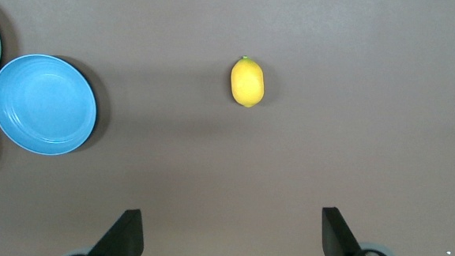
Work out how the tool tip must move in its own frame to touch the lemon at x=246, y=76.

3mm right, 59mm up and 376mm forward

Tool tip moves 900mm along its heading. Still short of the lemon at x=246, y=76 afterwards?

no

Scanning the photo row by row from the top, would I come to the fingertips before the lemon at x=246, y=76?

no

